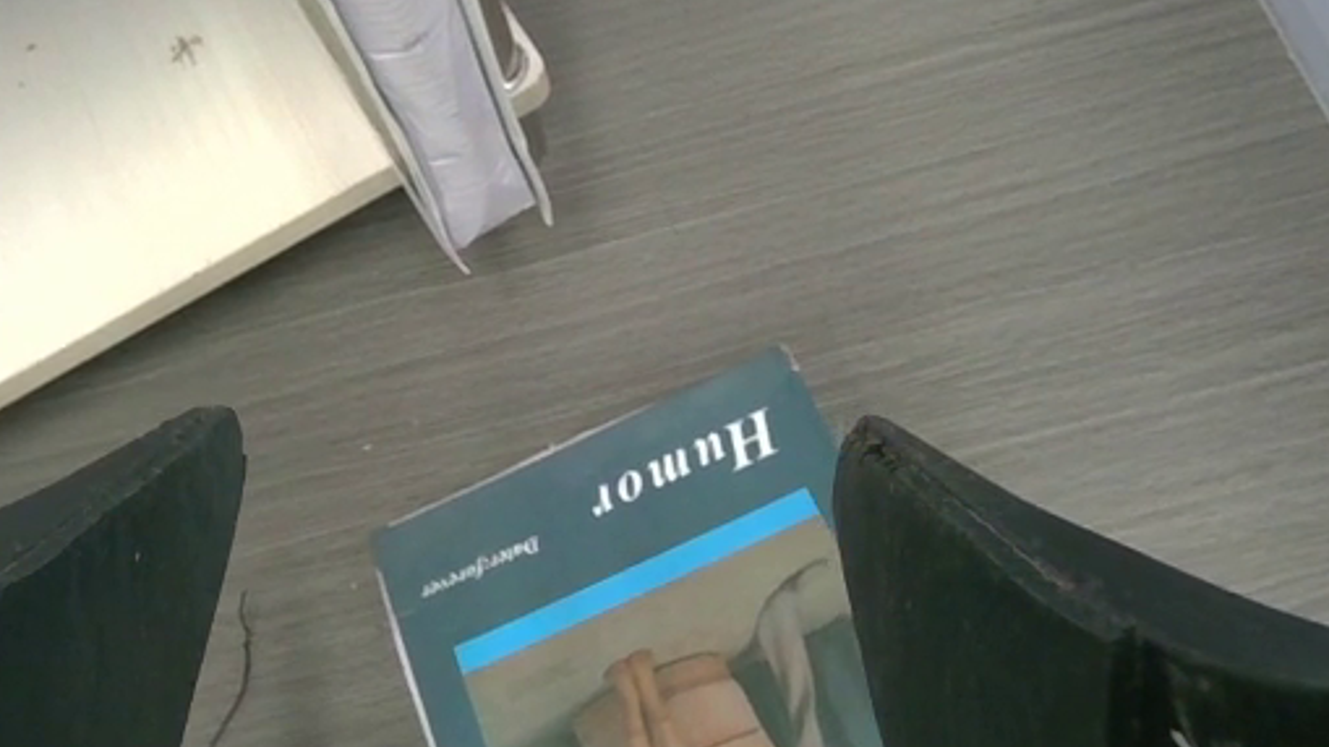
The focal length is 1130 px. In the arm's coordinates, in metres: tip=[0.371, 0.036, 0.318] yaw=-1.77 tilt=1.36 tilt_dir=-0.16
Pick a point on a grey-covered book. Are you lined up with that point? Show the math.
Grey-covered book: pixel (617, 586)
Where the gripper would land, going straight down: (682, 707)
Offset right in the image ~ -0.022 m
Offset up in the image ~ 0.042 m
Image right, in the arm's axes = (cos(yaw), sin(yaw)) = (cos(-1.77), sin(-1.77)) = (-0.198, -0.980)
Image up, in the arm's axes = (-sin(yaw), cos(yaw)) = (0.980, -0.198)
Move = offset right * image right + offset up * image up = -0.022 * (-0.198, -0.980) + 0.042 * (0.980, -0.198) = (0.046, 0.013) m
Goal = tip + move = (0.371, 0.036) + (0.046, 0.013) = (0.417, 0.049) m
Length of the move = sqrt(0.046**2 + 0.013**2) = 0.048 m
Lined up (within 0.02 m)? 0.048 >= 0.02, so no
